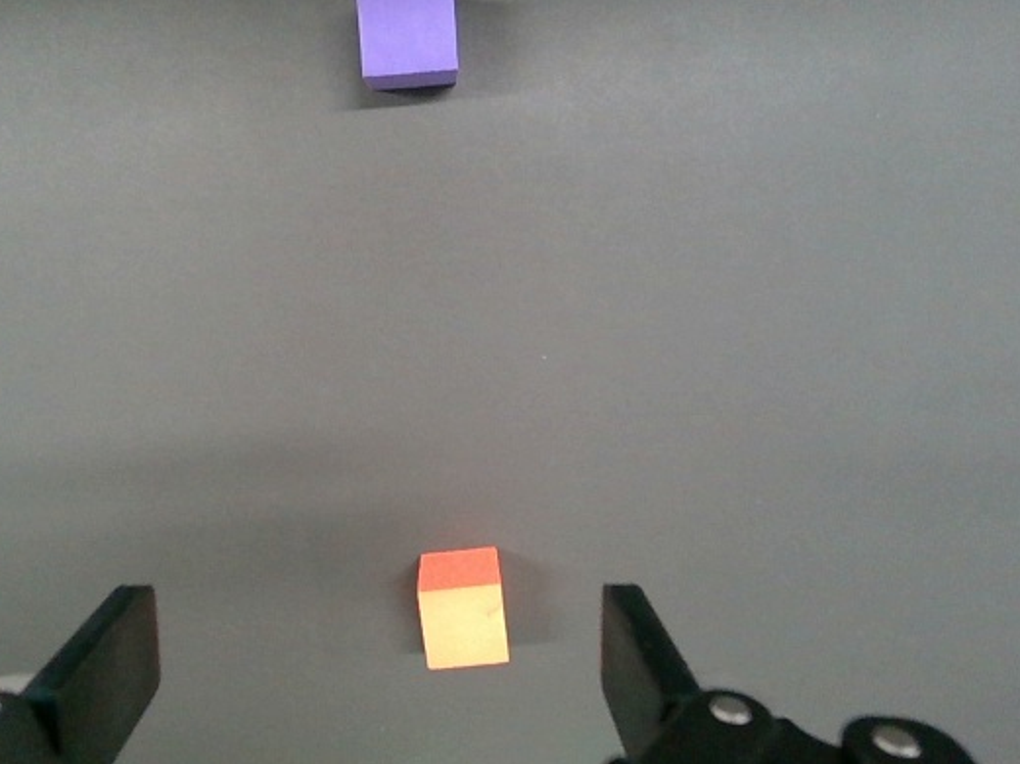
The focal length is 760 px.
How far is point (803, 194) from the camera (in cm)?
54.4
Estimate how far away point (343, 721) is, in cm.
63.8
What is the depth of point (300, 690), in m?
0.635
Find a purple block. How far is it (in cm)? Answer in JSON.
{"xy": [406, 16], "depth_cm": 47.8}
